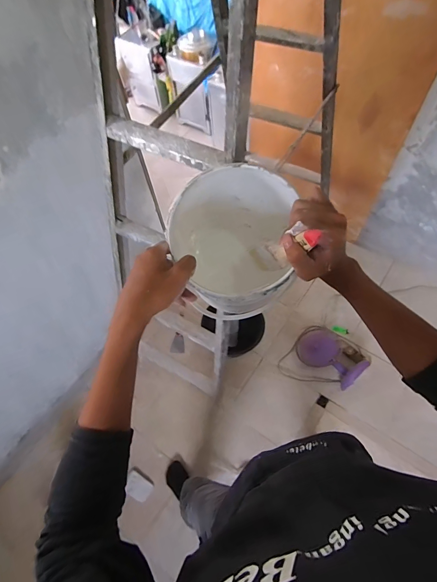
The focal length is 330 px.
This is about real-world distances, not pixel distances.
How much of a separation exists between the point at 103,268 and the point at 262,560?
42.80 inches

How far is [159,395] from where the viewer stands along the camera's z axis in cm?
144.1

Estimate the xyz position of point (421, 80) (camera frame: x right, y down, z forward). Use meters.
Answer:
(0.674, -0.702, 1.103)

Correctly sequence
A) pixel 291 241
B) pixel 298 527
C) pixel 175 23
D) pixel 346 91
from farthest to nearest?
1. pixel 175 23
2. pixel 346 91
3. pixel 291 241
4. pixel 298 527

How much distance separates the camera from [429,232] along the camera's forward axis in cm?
148.1

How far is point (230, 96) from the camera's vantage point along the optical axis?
557 millimetres

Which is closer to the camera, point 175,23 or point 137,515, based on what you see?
point 137,515

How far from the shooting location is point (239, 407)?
140.7cm

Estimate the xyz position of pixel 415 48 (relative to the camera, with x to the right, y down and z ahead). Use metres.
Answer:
(0.622, -0.765, 1.046)

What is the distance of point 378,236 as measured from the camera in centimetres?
161.0

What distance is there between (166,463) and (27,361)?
2.224 feet

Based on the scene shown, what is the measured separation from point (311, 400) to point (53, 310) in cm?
107.8

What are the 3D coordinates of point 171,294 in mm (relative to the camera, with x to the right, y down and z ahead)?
(-54, 4, 383)

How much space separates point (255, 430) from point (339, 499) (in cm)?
111.1

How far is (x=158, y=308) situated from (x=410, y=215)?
1488mm

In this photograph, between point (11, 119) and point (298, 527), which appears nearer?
point (298, 527)

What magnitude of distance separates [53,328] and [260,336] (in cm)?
82.6

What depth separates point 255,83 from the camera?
1.406 m

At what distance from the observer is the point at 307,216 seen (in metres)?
0.378

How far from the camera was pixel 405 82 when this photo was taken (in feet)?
3.700

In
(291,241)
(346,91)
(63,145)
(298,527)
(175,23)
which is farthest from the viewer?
(175,23)

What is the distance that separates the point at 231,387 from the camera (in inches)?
56.16

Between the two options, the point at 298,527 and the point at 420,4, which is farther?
the point at 420,4
